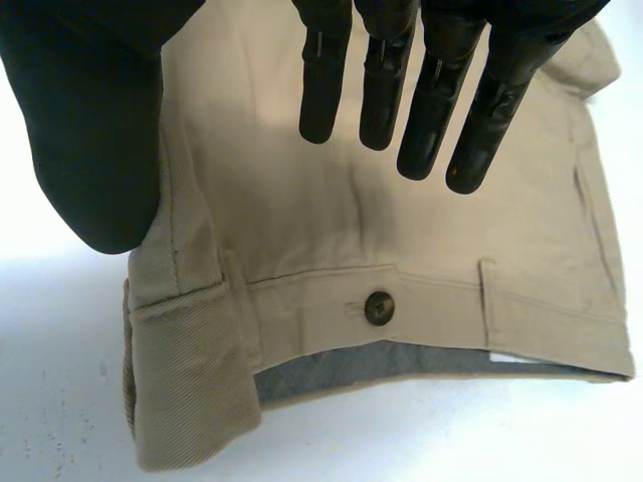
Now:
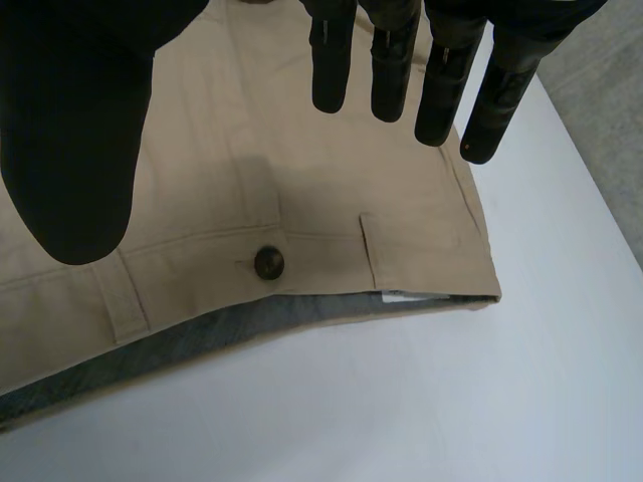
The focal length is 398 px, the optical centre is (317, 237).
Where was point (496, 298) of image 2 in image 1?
[625, 377]
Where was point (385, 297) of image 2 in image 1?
[493, 356]
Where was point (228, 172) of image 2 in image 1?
[351, 205]
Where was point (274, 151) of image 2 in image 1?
[399, 183]
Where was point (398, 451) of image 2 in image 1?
out of view
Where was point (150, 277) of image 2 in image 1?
[264, 311]
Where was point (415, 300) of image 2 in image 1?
[526, 362]
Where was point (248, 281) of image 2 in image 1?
[356, 325]
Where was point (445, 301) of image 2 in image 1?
[561, 369]
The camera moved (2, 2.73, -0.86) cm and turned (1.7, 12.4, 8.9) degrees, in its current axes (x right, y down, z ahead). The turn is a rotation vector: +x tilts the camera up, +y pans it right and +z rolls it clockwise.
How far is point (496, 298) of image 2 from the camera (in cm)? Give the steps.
Same point in image 1: (625, 377)
Lens distortion: small
Corrected for the turn = (625, 377) rotated by (-1.7, -12.4, -8.9) degrees = (523, 334)
Disparity in y = 334 - 298 = 36 px
Pixels from centre = 334 - 237 = 97 px
Depth = (focal length * move down - pixels from centre * move ahead) / disparity = (398 * 2.73 - 97 * (-0.86)) / 36 = (1086.54 - (-83.42)) / 36 = 1169.96 / 36 = 32.5 cm
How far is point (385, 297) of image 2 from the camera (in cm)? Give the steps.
Same point in image 1: (493, 356)
Lens distortion: small
Corrected for the turn = (493, 356) rotated by (-1.7, -12.4, -8.9) degrees = (415, 339)
Disparity in y = 339 - 297 = 42 px
Pixels from centre = 339 - 237 = 102 px
Depth = (focal length * move down - pixels from centre * move ahead) / disparity = (398 * 2.73 - 102 * (-0.86)) / 42 = (1086.54 - (-87.72)) / 42 = 1174.26 / 42 = 28.0 cm
